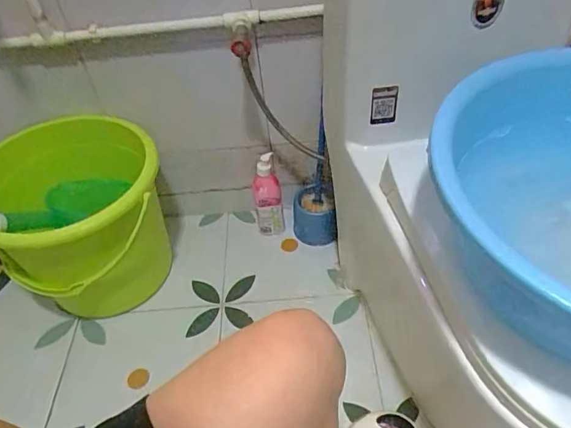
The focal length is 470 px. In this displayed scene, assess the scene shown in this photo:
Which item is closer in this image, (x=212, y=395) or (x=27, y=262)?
(x=212, y=395)

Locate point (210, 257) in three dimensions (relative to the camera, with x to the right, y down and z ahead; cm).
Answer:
(-17.4, 10.3, 110.6)

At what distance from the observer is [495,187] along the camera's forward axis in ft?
1.642

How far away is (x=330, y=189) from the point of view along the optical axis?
103.5 cm

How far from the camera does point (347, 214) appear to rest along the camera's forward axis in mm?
1014

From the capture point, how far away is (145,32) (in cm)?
84.4

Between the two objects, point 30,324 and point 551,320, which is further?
point 30,324

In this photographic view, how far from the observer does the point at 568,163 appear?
48.6cm

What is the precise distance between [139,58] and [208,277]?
486 millimetres

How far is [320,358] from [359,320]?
23.19 inches

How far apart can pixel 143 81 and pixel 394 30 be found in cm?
50.4

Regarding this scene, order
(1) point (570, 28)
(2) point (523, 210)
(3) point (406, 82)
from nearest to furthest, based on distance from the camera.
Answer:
1. (2) point (523, 210)
2. (1) point (570, 28)
3. (3) point (406, 82)

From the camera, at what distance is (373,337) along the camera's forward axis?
926 mm

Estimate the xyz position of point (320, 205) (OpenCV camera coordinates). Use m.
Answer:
(0.082, -0.019, 1.065)

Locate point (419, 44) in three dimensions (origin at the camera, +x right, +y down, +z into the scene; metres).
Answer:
(0.218, -0.276, 0.746)

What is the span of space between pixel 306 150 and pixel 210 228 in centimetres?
32.1

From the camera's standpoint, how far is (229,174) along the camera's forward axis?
1107 millimetres

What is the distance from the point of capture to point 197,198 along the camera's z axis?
1.167 m

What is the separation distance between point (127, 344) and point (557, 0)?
0.994m

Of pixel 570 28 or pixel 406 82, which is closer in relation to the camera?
pixel 570 28

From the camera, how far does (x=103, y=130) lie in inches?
37.24

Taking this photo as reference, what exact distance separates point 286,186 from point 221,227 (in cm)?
19.2

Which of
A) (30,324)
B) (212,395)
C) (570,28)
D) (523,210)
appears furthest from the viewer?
(30,324)
